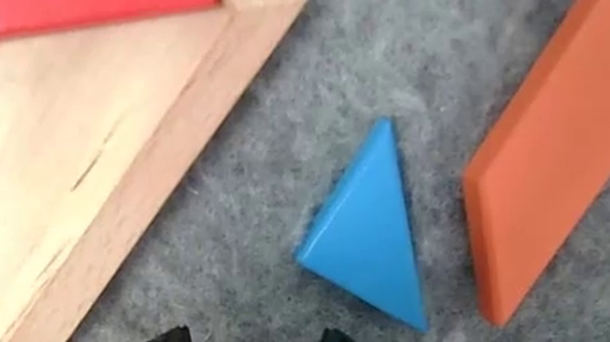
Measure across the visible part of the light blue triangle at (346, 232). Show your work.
Actual size ≈ 2.3 cm
Edges: (302, 240), (409, 223)
Apparent size = sqrt((409 - 302)^2 + (240 - 223)^2) = 108 px
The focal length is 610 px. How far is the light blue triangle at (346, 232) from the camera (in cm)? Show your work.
Depth = focal length * actual size / apparent size = 610 * 2.3 / 108 = 13.0 cm
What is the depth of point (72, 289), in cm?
12.8
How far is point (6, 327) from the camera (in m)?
0.135
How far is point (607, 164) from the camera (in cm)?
12.7
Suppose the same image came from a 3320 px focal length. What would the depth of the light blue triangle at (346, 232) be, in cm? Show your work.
Depth = focal length * actual size / apparent size = 3320 * 2.3 / 108 = 70.7 cm
